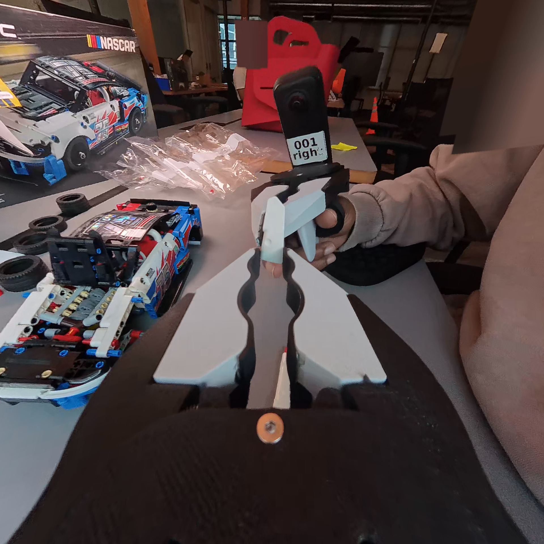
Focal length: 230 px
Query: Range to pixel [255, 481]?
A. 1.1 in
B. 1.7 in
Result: B
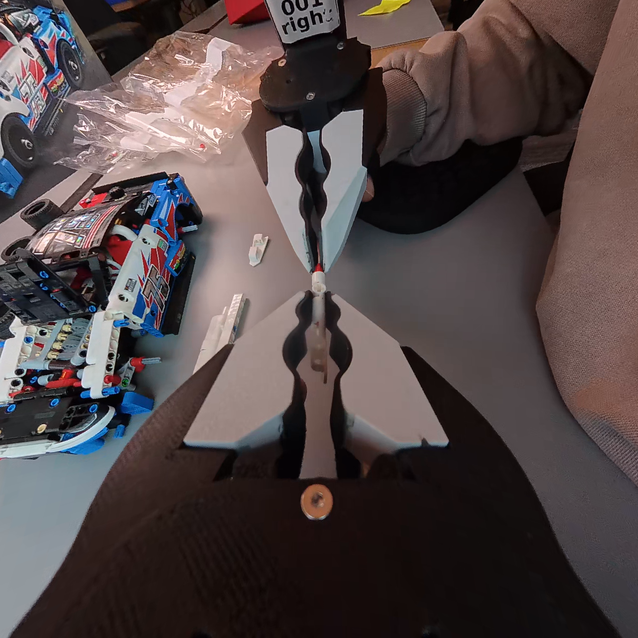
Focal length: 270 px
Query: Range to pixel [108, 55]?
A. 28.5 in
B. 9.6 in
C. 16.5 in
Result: A
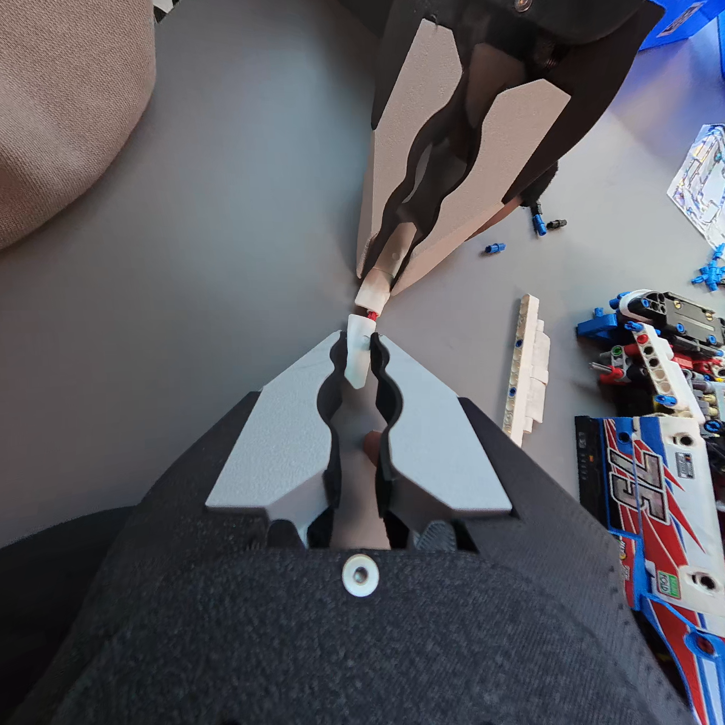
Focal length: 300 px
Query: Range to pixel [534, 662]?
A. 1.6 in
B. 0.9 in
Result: A
